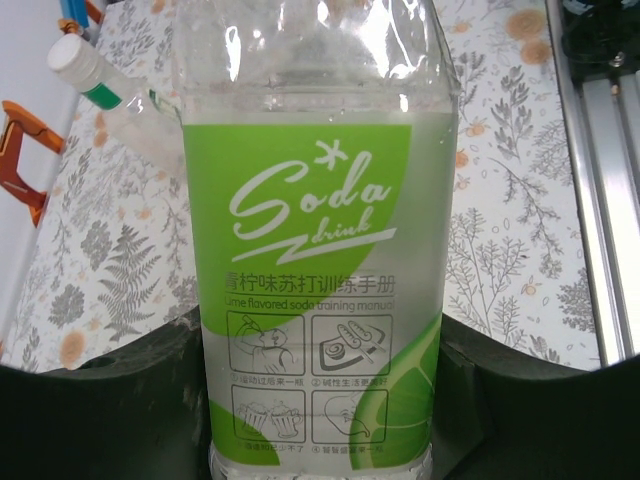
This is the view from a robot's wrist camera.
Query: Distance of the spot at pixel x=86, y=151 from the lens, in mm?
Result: That's 616 mm.
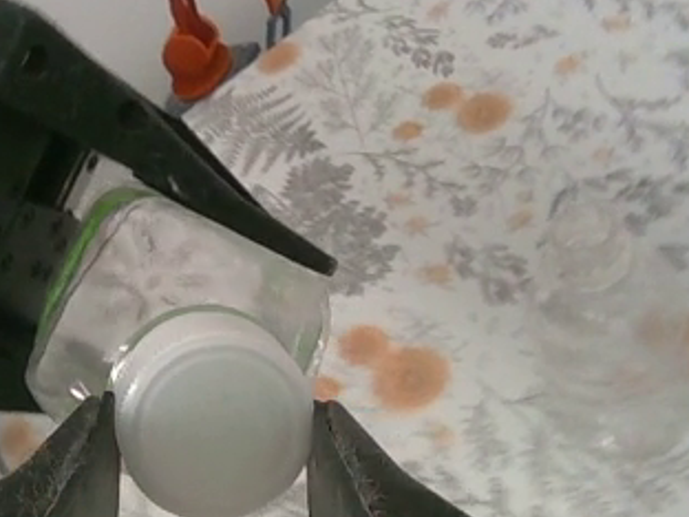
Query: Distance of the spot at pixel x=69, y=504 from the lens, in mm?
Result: That's 92 mm.
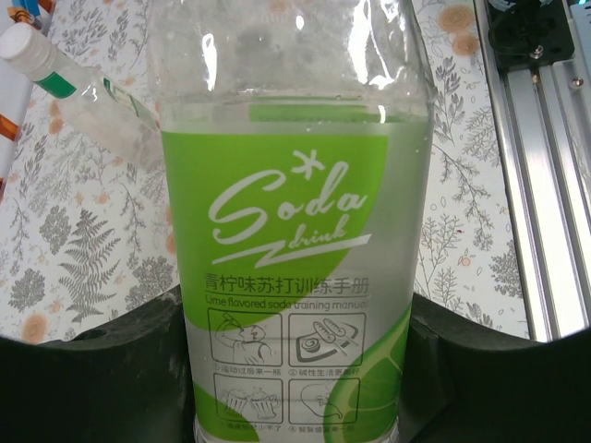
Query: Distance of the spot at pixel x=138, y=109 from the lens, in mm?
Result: That's 429 mm.
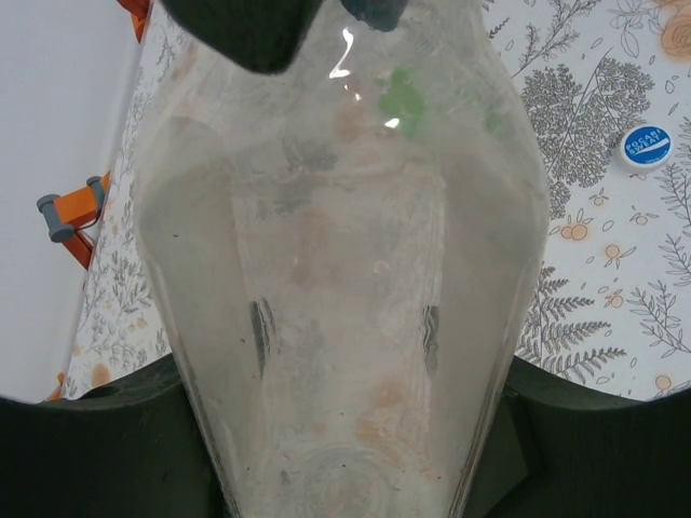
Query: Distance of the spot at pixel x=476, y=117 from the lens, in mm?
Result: That's 332 mm.
